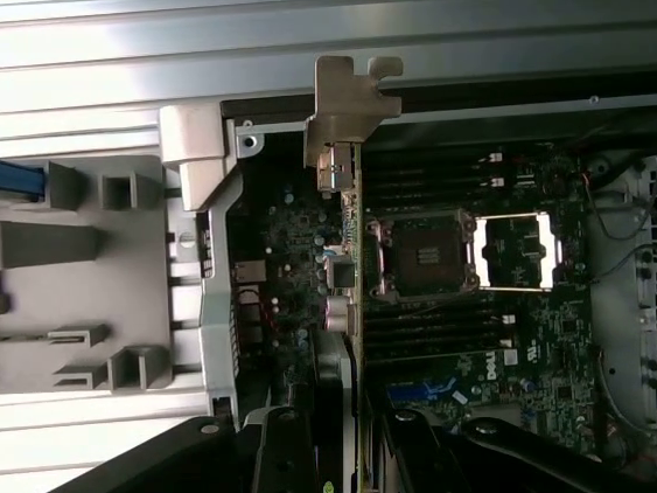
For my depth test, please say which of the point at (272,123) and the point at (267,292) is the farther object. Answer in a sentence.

Of the point at (272,123) and the point at (267,292), the more remote from the camera is the point at (267,292).

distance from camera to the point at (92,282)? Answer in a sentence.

In this image, the depth of the point at (92,282) is roughly 39.9 centimeters.

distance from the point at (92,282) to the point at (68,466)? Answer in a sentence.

The distance separating the point at (92,282) and the point at (68,466) is roughly 17.2 centimeters.

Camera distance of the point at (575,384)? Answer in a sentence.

The range from the camera to the point at (575,384) is 41.4 centimeters.

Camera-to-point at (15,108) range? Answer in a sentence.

The photo places the point at (15,108) at a depth of 39.5 centimeters.

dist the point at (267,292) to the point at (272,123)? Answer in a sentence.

The 3D distance between the point at (267,292) and the point at (272,123) comes to 18.4 centimeters.

